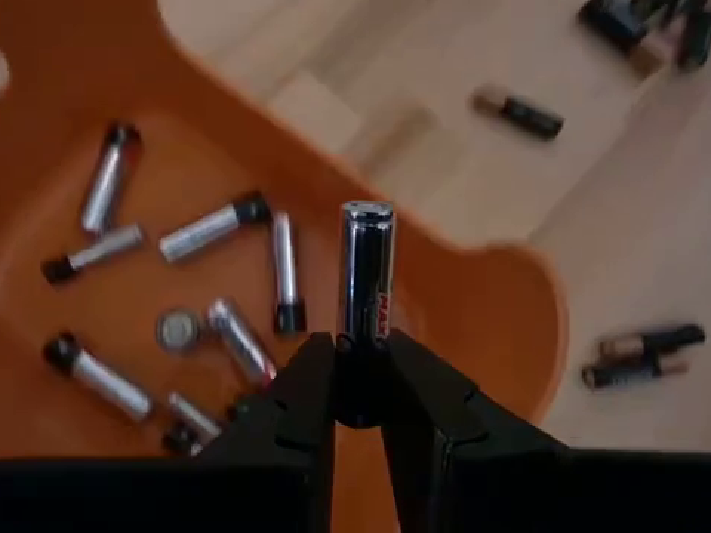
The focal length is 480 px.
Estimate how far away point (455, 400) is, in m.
0.071
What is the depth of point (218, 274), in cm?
20.8
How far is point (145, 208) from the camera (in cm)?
21.2
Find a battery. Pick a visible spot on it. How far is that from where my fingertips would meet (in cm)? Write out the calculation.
Where the fingertips would meet: pixel (345, 354), depth ≈ 11.0 cm
Battery: pixel (246, 212), depth ≈ 20.3 cm
Forward = object depth - fingertip depth = 20.3 - 11.0 = 9.3 cm
Right of the fingertips ≈ -3.3 cm
Down from the fingertips ≈ -4.4 cm
Straight-line distance = √(forward² + right² + down²) = √(9.3² + (-3.3)² + (-4.4)²) = 10.8 cm
